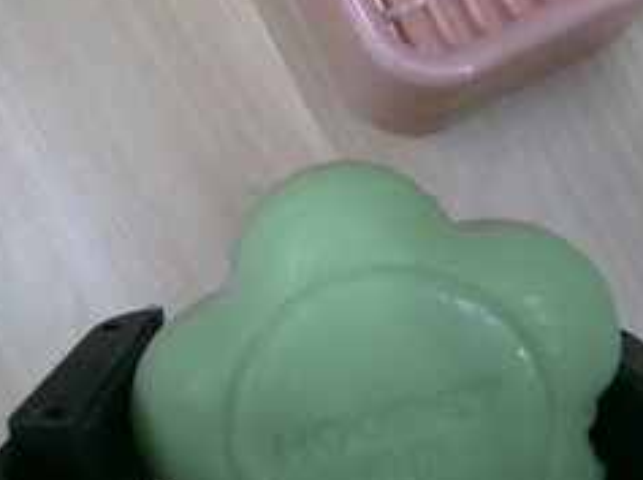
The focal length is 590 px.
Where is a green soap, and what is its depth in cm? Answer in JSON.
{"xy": [364, 394], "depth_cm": 6.7}
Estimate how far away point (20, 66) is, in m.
0.16
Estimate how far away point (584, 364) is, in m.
0.07
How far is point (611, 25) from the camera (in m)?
0.14
